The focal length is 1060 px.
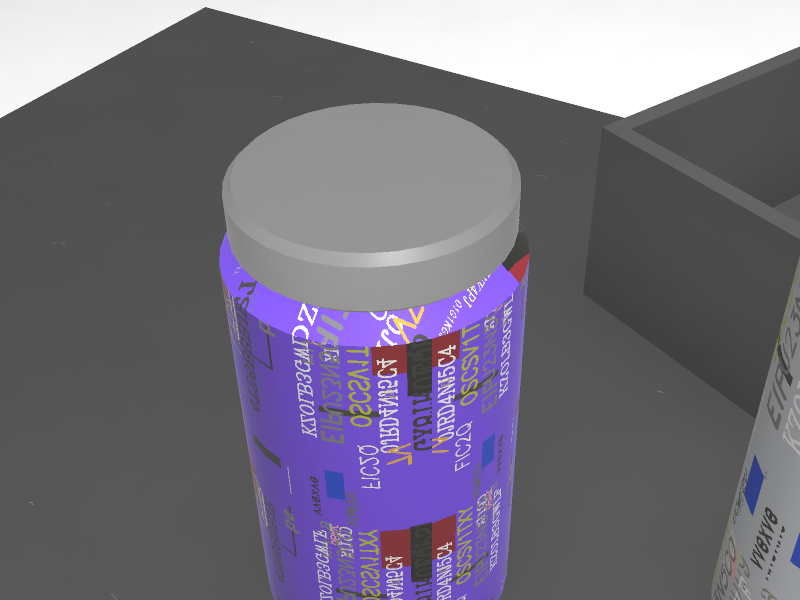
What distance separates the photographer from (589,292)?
416mm

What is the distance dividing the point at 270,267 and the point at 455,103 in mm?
348

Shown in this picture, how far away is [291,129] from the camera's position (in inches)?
9.61

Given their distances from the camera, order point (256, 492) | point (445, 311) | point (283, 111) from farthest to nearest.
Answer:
point (283, 111), point (256, 492), point (445, 311)

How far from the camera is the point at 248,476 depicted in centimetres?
34.7

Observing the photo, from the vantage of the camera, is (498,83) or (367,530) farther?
(498,83)

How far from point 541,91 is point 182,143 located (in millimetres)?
187

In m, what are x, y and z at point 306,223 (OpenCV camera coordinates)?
(-0.019, -0.016, 0.214)

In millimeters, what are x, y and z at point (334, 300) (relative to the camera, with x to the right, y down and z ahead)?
(-13, 0, 212)

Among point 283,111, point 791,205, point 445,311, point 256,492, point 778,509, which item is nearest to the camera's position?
point 445,311

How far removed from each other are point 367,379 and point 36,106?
0.40 meters

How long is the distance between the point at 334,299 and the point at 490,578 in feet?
0.37

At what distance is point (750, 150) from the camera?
42.4 cm

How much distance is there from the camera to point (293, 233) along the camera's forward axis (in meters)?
0.21

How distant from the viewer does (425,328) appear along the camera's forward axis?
0.708 ft

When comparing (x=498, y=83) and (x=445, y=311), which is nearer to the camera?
(x=445, y=311)

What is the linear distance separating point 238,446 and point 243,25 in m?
0.34

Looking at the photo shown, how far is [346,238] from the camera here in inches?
8.25

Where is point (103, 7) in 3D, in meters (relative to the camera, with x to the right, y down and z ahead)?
(-0.183, -0.180, 0.650)

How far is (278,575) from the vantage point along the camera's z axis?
28.6 centimetres

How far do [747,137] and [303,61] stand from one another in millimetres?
263

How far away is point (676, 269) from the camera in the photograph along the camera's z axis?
368 mm

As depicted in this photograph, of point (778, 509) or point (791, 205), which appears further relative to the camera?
point (791, 205)
